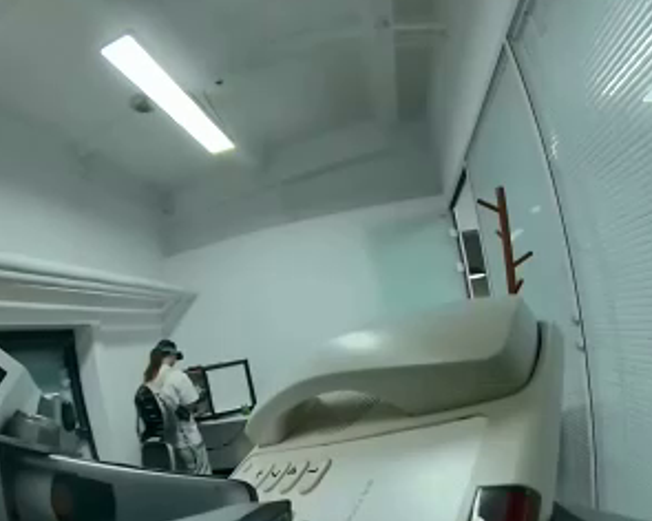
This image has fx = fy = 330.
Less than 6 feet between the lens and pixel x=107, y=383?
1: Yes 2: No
2

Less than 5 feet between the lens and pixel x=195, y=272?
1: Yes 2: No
2

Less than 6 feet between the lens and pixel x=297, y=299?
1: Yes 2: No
2

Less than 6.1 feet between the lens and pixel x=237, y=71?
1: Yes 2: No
2

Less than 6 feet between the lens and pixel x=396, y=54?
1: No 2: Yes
1

